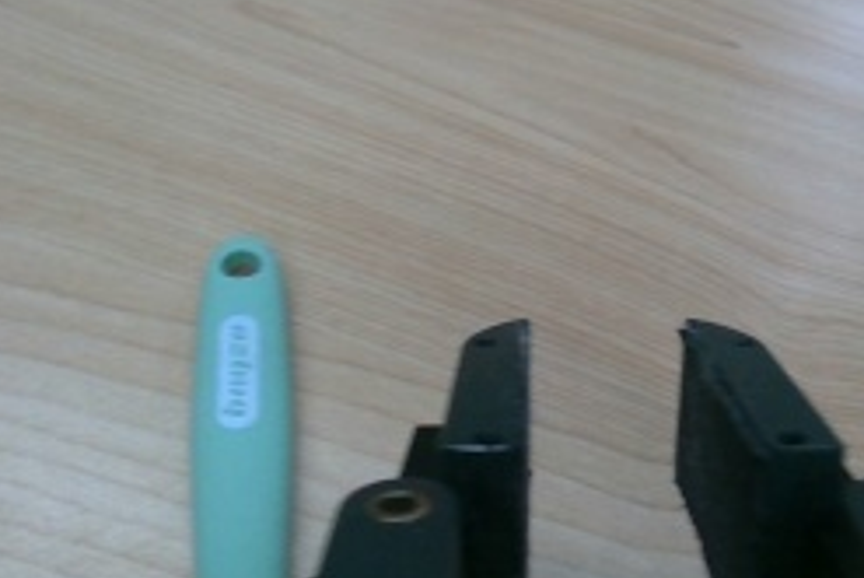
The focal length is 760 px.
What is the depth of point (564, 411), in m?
0.156
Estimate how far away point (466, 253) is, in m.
0.174
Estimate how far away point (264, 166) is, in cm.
17.7
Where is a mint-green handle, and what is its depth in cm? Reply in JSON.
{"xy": [243, 380], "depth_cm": 13.8}
